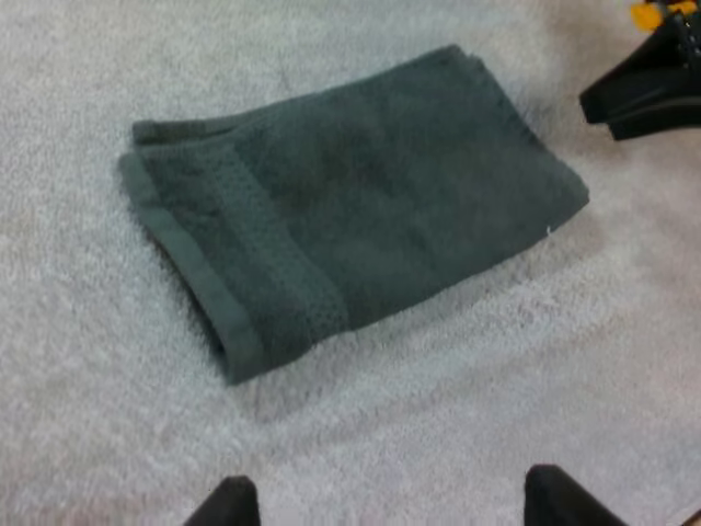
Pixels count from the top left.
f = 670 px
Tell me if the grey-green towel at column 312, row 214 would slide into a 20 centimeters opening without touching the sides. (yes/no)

yes

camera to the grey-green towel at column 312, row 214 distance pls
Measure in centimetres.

34.1

